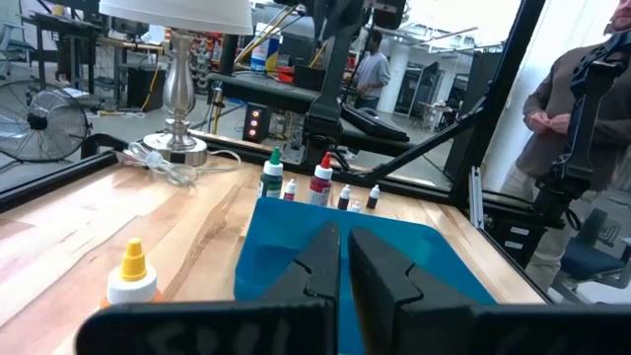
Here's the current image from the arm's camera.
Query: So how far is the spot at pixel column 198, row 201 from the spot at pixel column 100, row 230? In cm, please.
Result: 15.2 cm
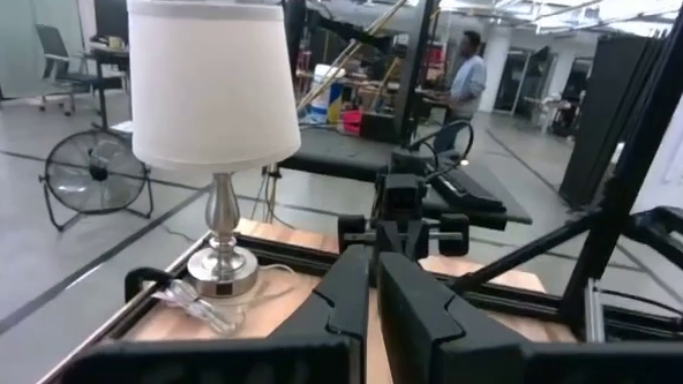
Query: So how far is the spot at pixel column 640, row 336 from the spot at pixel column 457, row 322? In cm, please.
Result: 82.8 cm
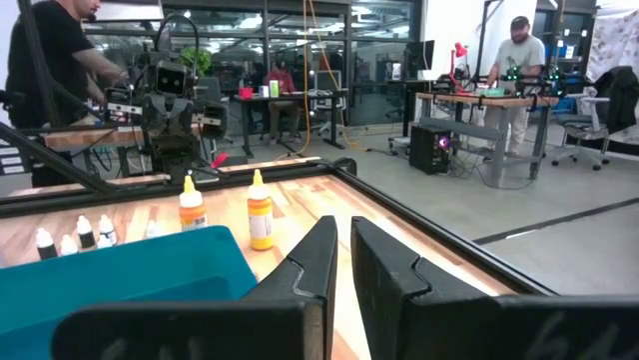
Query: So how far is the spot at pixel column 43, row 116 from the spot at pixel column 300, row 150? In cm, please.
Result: 334.7 cm
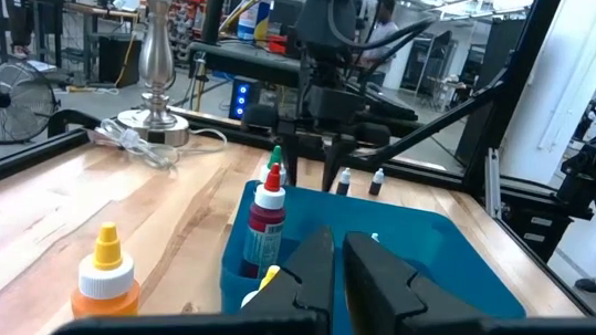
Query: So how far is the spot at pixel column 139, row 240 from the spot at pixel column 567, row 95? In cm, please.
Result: 357.3 cm
